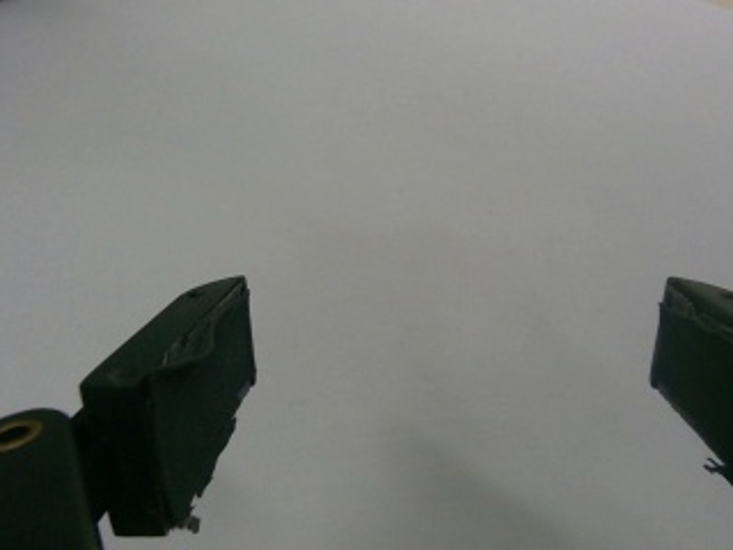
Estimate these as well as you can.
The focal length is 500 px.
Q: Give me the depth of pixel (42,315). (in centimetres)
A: 16.3 cm from the camera.
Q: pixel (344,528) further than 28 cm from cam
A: No.
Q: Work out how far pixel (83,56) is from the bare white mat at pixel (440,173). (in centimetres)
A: ~18.1 cm
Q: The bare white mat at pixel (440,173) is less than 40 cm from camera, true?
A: Yes.
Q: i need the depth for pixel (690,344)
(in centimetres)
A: Pixel (690,344) sits about 7.8 cm away.
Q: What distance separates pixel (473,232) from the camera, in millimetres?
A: Pixel (473,232) sits about 194 mm away.
